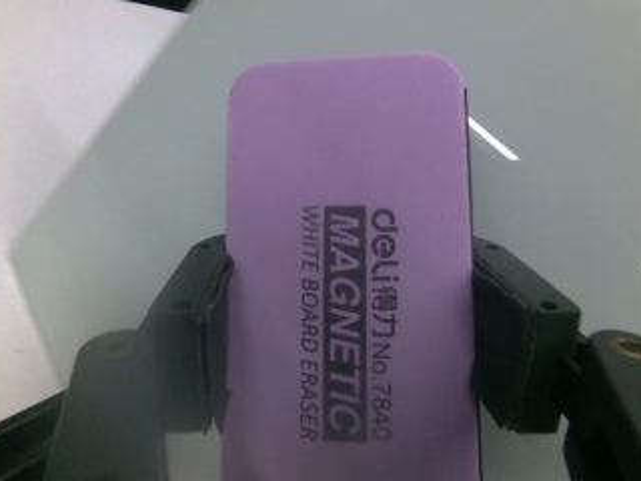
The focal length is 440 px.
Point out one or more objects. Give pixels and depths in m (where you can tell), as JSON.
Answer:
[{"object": "board", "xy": [579, 121]}, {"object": "eraser", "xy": [351, 249], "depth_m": 0.076}]

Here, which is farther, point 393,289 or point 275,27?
point 275,27

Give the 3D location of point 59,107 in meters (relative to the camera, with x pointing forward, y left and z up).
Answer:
(0.270, 0.167, 0.085)

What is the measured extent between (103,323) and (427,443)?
0.133 meters

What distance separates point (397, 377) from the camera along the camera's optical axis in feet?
0.238

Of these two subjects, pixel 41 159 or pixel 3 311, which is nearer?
pixel 3 311

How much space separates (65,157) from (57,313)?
0.377ft

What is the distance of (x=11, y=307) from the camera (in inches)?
6.96

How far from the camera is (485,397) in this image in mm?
74

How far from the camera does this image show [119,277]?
0.158 metres

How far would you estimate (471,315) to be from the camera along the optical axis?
2.93 inches

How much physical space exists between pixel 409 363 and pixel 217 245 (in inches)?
1.65

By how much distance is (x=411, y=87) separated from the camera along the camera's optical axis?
0.080 m

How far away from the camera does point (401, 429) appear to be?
0.072m

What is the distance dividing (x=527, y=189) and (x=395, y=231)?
56mm

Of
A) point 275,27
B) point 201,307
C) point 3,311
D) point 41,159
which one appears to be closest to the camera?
point 201,307

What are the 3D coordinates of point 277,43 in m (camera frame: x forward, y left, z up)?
(0.141, 0.014, 0.065)

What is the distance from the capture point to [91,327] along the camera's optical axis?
0.162 metres
